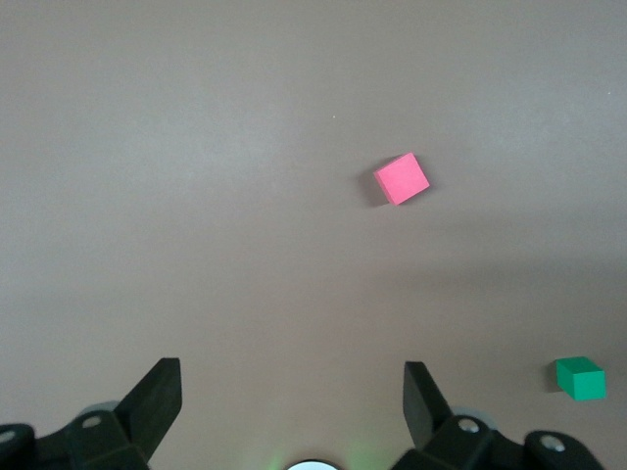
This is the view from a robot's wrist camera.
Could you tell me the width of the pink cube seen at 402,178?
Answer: 64mm
